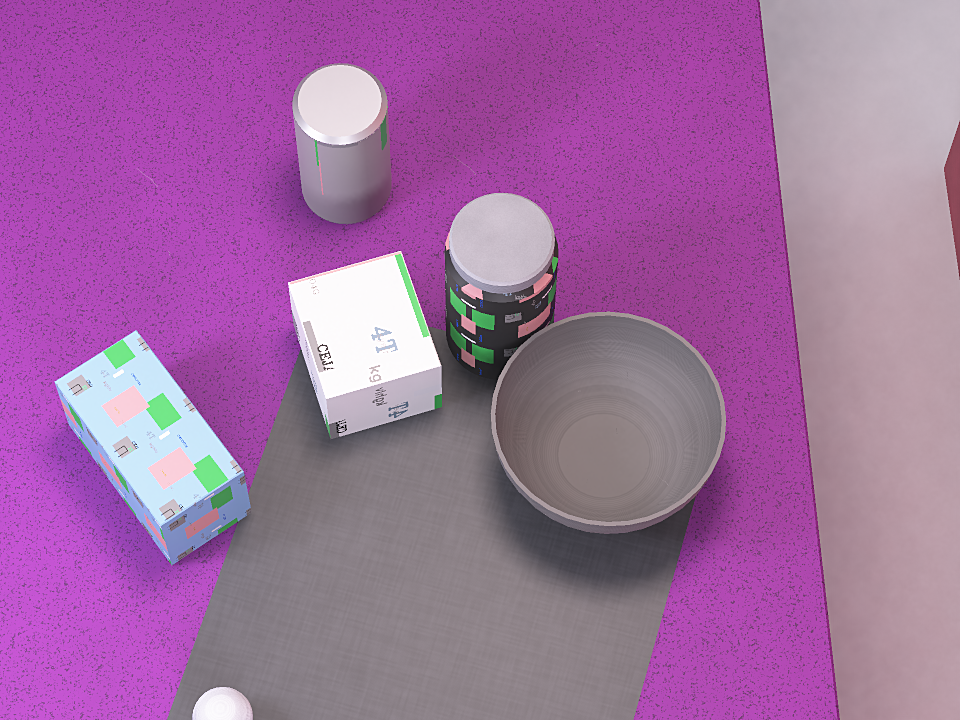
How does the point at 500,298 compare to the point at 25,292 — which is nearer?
the point at 500,298

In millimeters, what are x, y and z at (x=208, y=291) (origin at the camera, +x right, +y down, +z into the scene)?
(-196, -49, 1867)

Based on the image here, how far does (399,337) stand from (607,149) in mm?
252

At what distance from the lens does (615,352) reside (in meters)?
1.810

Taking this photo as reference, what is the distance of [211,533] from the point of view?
1.775m

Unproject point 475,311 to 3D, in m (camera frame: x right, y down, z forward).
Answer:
(-0.003, -0.033, 1.744)

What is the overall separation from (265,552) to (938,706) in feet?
2.765

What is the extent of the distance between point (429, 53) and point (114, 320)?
0.318 metres

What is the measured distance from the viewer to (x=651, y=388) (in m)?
1.815

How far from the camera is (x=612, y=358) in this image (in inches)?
71.41

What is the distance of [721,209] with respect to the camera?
1899 mm

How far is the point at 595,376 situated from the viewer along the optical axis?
1.820 m

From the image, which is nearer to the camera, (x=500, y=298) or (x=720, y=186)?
(x=500, y=298)

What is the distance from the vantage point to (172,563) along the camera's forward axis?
1773 millimetres

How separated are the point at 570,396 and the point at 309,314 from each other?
193mm

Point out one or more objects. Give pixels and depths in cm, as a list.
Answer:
- jar [498, 280]: 170.7 cm

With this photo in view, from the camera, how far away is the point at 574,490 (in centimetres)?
179.6
